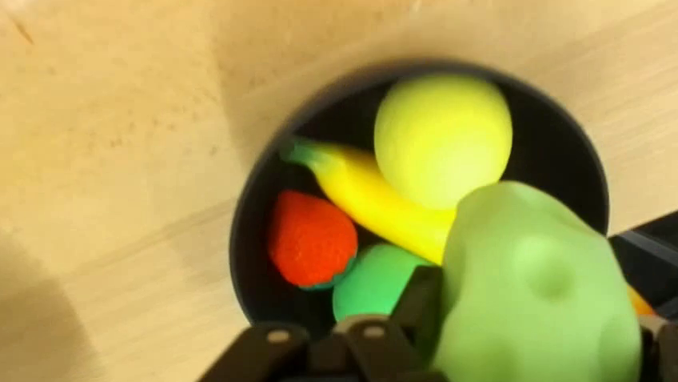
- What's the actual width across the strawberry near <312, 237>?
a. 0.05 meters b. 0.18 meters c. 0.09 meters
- a
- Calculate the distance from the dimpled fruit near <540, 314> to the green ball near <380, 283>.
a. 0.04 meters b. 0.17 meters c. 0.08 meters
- b
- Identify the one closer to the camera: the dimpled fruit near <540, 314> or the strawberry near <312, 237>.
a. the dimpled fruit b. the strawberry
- a
